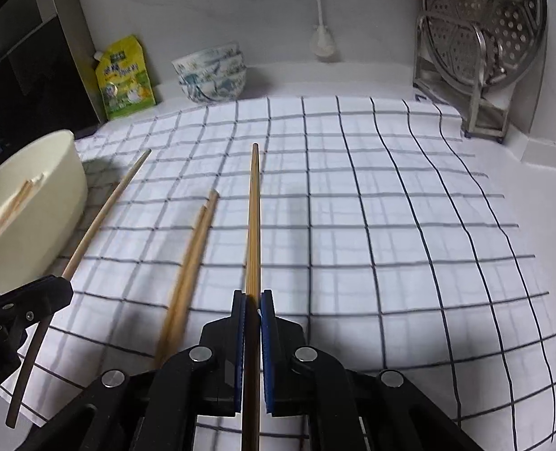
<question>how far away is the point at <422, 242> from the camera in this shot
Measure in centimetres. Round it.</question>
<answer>about 20 cm</answer>
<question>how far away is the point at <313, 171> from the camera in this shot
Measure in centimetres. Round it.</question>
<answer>about 28 cm</answer>
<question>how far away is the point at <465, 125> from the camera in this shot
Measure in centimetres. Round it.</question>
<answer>about 31 cm</answer>
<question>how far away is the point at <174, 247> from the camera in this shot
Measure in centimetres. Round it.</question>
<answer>about 22 cm</answer>
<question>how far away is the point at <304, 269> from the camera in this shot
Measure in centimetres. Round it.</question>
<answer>about 20 cm</answer>
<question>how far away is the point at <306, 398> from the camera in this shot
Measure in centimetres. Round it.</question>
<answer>about 6 cm</answer>
